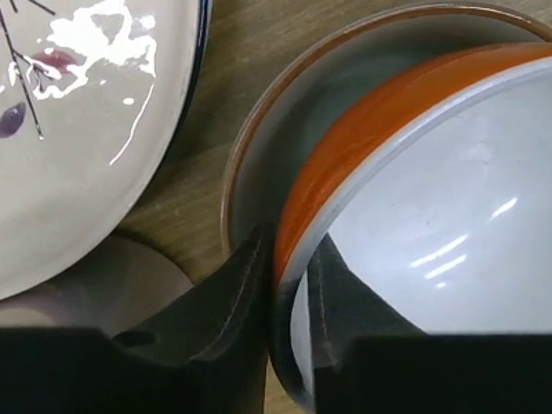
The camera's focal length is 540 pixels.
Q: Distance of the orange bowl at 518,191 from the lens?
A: 160 mm
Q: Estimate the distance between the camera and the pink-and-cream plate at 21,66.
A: 160 mm
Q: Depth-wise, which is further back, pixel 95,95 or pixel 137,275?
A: pixel 137,275
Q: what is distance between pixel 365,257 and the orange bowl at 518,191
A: 52 mm
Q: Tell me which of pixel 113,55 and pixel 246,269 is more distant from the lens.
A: pixel 113,55
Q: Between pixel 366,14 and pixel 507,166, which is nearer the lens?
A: pixel 507,166
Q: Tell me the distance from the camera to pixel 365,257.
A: 174 mm
